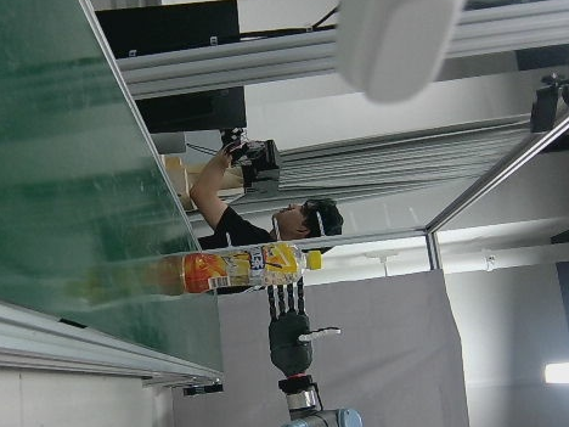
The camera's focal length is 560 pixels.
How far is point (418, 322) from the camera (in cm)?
180.8
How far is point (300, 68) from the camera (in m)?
0.752
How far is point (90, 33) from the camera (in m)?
0.436
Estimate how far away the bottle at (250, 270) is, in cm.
88.4
